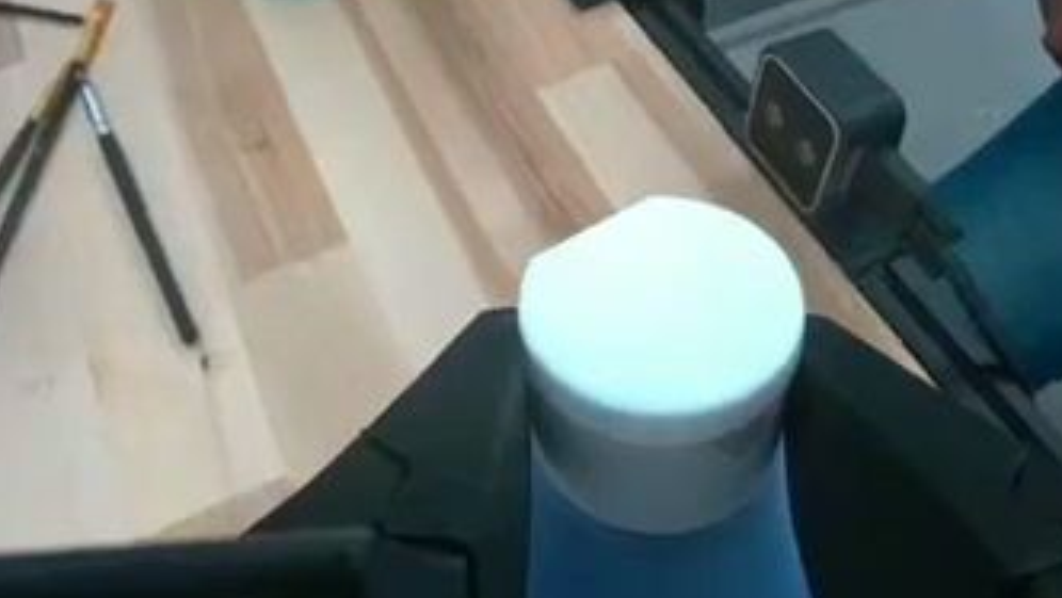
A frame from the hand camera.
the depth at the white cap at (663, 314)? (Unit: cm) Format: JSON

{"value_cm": 9.9}

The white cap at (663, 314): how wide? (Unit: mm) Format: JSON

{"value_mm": 24}

